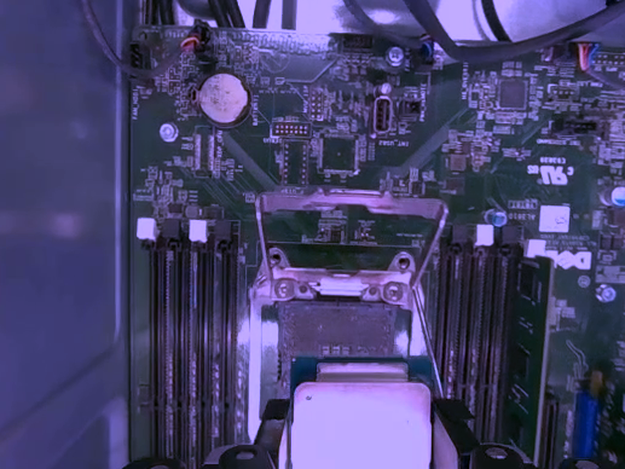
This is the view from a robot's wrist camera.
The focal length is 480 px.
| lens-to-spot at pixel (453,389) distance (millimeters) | 214 |
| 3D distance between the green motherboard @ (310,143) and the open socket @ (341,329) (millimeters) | 82 |
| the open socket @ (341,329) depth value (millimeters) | 209 |
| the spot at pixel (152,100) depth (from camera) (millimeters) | 207 |
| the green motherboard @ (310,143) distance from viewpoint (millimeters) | 208 |
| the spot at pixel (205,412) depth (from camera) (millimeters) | 217 |
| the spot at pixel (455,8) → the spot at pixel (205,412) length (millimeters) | 215 |
